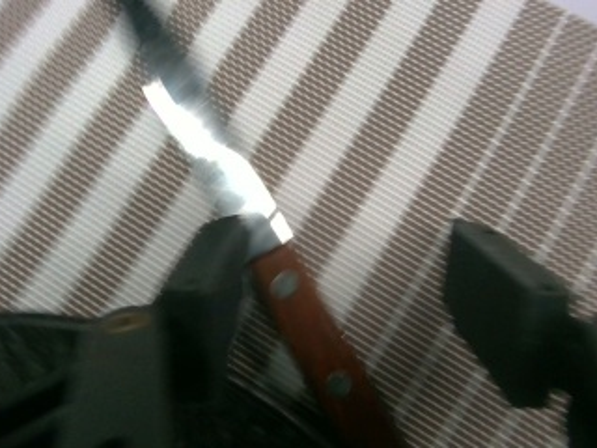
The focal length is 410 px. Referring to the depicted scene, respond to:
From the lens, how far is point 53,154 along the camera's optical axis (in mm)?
118

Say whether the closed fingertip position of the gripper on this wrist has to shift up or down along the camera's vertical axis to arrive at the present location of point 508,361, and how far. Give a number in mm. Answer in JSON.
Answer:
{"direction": "down", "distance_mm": 17}

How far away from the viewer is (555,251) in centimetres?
10.7

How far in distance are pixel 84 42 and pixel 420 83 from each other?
10.0 cm

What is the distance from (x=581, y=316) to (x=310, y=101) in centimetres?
9.3

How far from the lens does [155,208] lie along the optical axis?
0.114m

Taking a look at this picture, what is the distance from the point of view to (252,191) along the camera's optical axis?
0.113 metres

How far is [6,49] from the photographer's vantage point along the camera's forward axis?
12.3cm

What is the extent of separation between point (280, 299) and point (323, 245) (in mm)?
18

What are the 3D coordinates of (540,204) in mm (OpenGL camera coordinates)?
(66, 5, -109)

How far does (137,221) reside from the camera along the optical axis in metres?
0.114

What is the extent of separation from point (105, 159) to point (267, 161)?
0.047 metres

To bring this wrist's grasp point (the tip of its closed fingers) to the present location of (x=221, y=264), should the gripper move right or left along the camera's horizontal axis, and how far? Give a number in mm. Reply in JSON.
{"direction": "left", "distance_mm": 25}

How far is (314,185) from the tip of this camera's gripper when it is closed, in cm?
1.8

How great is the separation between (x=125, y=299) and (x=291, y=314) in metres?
0.046

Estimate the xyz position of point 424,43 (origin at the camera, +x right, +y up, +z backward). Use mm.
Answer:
(37, 52, -116)

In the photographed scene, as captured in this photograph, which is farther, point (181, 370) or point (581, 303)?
point (581, 303)

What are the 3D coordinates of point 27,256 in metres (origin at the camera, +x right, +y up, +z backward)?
(-0.076, -0.009, -0.114)

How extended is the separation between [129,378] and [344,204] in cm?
7.1

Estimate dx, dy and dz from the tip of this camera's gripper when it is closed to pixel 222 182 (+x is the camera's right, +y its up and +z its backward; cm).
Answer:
(-3.2, 1.8, -0.2)

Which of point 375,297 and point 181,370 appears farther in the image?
point 375,297

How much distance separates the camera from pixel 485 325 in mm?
74

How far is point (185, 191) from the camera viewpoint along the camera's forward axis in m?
0.114

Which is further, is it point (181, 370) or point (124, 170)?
point (124, 170)

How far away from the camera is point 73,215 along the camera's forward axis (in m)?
0.115
